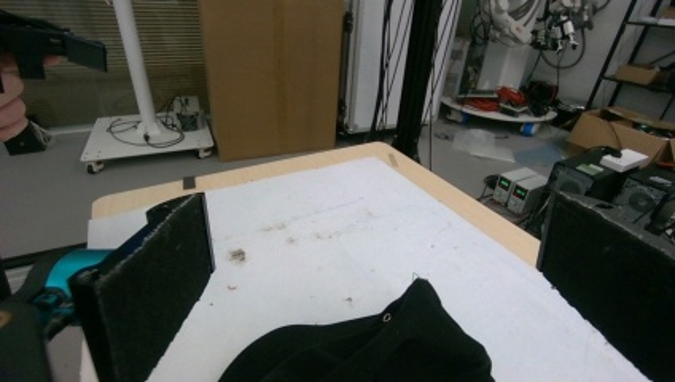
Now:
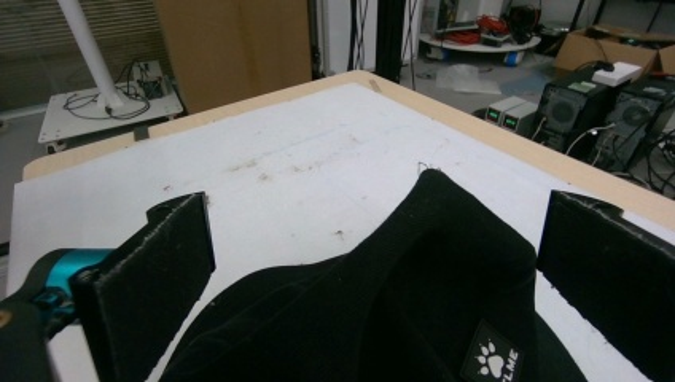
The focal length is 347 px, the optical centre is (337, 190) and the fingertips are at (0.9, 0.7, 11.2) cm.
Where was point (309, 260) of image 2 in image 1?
[323, 321]
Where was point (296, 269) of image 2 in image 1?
[312, 330]
